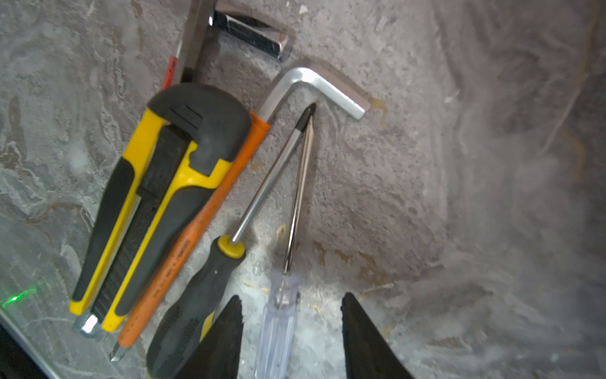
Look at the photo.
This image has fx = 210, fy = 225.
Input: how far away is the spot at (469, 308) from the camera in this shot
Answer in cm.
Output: It's about 9.6 cm away.
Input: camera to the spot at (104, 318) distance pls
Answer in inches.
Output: The spot at (104, 318) sits about 4.7 in away.
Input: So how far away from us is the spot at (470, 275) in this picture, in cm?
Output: 9.4 cm or so.
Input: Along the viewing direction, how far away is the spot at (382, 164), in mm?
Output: I'd say 96 mm.
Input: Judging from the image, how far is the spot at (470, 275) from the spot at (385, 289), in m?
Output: Looks like 0.037 m.
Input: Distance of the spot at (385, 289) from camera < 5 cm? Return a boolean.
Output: false
